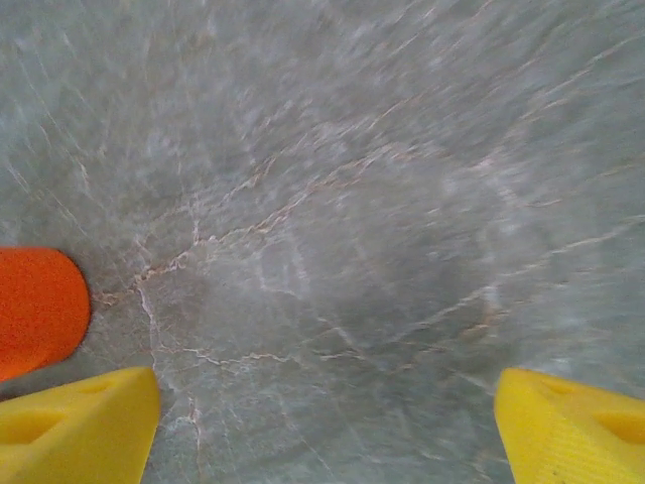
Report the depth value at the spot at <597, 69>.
13.2 centimetres.
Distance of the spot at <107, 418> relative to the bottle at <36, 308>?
10.2 centimetres.
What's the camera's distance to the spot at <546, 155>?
13.4 centimetres.
